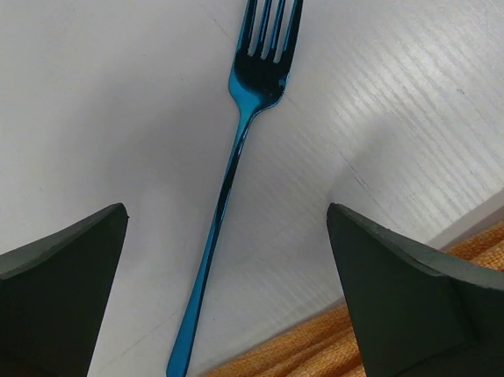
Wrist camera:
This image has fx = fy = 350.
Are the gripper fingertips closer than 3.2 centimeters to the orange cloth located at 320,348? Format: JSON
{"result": false}

